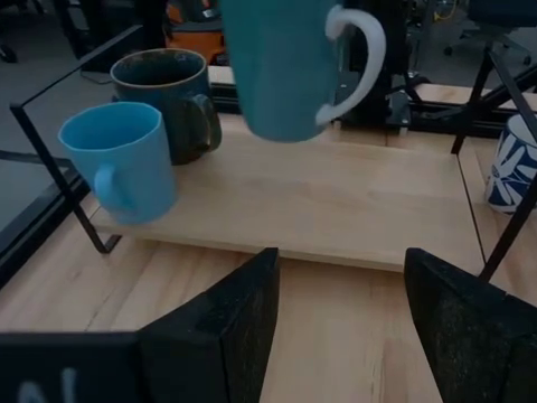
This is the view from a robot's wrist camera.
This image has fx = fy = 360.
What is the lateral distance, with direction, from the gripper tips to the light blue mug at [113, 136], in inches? Close to 8.5 inches left.
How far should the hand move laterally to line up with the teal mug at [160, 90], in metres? Should be 0.164 metres left.
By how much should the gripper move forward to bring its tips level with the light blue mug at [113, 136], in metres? 0.267 metres in the pointing direction.
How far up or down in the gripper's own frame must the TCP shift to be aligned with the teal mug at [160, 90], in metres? Go 0.041 metres up.
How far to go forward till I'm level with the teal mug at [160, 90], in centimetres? About 27.4 centimetres along the axis.
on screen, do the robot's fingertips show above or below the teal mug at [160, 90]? The robot's fingertips appear below the teal mug at [160, 90] in the camera image.
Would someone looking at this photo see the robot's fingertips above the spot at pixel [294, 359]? Yes.
